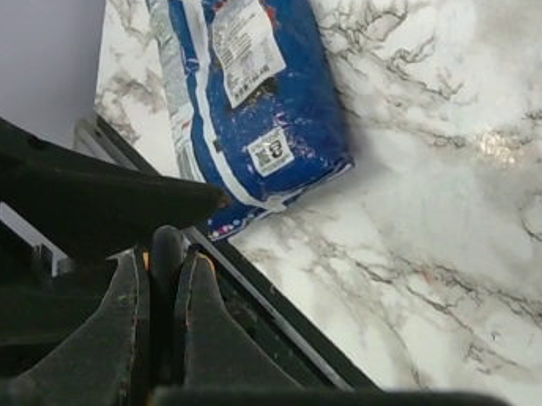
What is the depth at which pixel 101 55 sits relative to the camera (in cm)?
68.0

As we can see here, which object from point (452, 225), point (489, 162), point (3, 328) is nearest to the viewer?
point (3, 328)

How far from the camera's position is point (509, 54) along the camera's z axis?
32.0 cm

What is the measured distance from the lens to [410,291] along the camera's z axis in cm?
38.8

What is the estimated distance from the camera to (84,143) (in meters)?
0.749

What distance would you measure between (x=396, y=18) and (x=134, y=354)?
12.74 inches

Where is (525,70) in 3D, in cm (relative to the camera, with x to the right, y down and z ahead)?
(12.3, -6.5, 31.5)

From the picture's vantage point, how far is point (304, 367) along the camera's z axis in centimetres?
47.7

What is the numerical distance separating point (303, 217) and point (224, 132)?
86 mm

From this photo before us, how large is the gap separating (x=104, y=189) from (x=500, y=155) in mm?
205

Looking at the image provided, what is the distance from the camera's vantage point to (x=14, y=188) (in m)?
0.227

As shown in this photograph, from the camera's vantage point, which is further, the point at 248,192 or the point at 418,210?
the point at 248,192

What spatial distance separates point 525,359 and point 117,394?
12.22 inches

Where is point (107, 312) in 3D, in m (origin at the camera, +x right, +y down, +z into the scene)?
(-0.028, 0.019, 0.104)

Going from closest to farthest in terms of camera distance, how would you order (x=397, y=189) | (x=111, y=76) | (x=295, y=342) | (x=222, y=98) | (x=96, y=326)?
(x=96, y=326)
(x=397, y=189)
(x=222, y=98)
(x=295, y=342)
(x=111, y=76)

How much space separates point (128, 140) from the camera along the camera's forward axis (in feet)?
2.147

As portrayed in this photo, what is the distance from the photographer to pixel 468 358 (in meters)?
0.362

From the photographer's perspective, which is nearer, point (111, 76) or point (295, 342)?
point (295, 342)

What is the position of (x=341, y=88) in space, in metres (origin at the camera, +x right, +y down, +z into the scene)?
(0.045, -0.075, 0.410)

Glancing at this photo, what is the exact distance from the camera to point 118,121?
2.185 feet

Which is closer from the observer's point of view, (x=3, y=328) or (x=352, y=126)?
(x=3, y=328)

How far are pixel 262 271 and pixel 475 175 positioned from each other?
8.16 inches

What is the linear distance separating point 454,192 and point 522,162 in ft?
0.138
